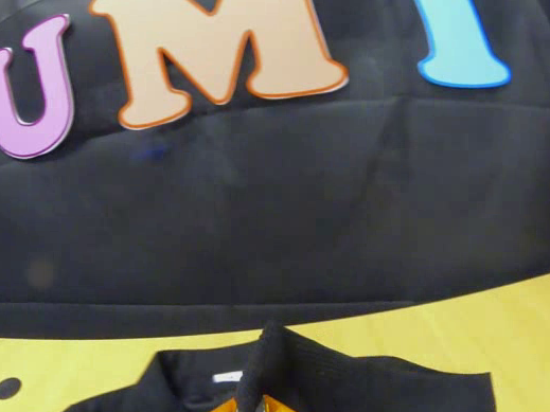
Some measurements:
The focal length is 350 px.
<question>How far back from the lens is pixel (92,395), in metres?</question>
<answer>0.320</answer>
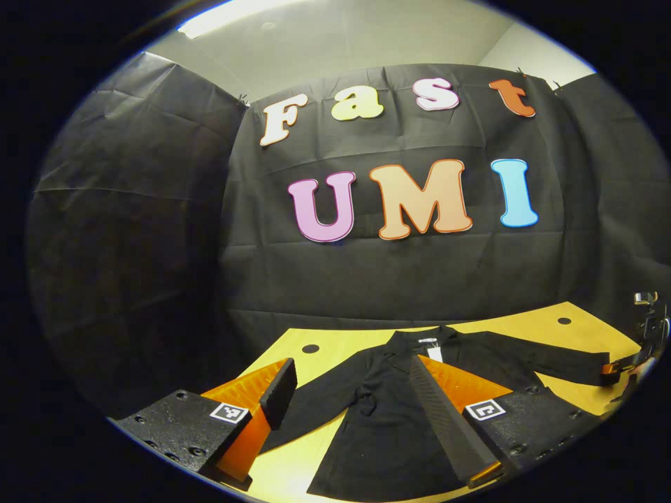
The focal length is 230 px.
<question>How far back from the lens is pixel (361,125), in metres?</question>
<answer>0.751</answer>
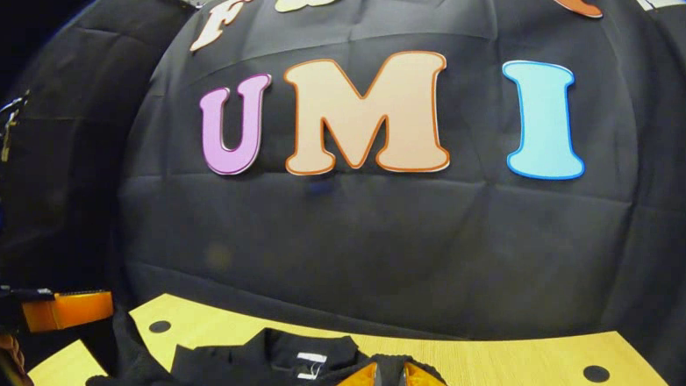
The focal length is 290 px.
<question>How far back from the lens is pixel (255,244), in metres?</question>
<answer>0.691</answer>
